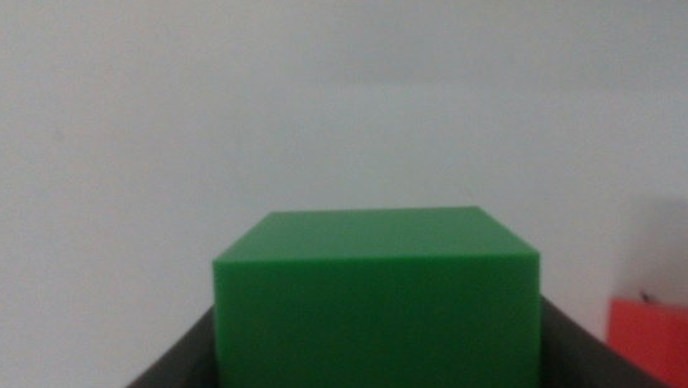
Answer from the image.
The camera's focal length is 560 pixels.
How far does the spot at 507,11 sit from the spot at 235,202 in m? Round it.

~0.14 m

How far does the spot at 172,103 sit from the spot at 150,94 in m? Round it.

~0.01 m

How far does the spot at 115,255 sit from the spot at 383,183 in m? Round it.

~0.12 m

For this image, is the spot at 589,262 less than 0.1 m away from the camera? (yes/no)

no

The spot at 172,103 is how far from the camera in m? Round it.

~0.25 m

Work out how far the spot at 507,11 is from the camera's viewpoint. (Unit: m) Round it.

~0.24 m

